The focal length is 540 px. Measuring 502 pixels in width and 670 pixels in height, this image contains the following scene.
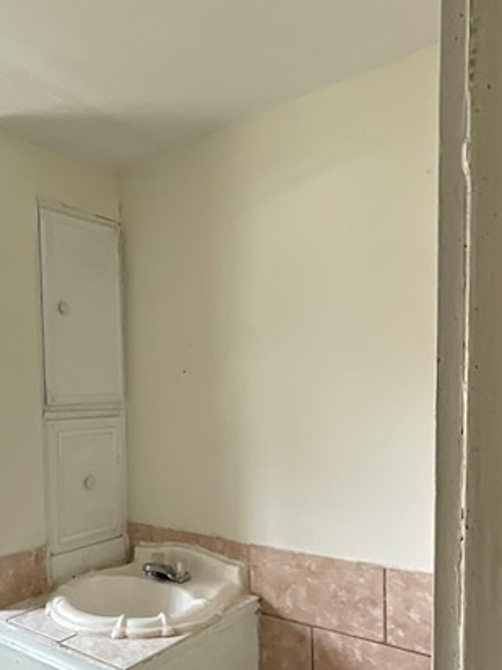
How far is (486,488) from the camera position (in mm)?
384

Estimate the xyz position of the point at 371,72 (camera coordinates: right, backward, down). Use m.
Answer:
(0.28, -1.55, -0.64)

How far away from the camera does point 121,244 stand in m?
1.94

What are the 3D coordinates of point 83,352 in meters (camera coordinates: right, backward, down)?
(-0.57, -1.75, 0.07)

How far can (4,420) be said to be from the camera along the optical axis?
1.48 m

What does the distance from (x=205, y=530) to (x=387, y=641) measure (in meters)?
0.61

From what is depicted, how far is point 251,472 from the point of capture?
1.60 m

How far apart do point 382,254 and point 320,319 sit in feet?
0.73

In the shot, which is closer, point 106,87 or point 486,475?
point 486,475

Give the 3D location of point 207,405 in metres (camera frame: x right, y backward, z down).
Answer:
(-0.15, -1.70, 0.24)

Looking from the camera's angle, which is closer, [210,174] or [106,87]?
[106,87]

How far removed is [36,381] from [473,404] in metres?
1.45

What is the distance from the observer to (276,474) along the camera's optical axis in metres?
1.56

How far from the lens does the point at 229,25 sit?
1305 mm

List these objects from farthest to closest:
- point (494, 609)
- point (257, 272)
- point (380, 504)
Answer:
1. point (257, 272)
2. point (380, 504)
3. point (494, 609)

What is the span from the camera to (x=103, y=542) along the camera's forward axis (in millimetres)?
1715

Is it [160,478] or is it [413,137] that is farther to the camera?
[160,478]

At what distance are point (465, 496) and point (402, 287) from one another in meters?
1.10

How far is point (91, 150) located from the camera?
181 cm

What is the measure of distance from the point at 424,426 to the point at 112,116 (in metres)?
1.22

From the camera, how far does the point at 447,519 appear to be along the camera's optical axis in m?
0.41

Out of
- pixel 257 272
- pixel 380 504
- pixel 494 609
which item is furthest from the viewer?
pixel 257 272

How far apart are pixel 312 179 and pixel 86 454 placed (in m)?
1.09
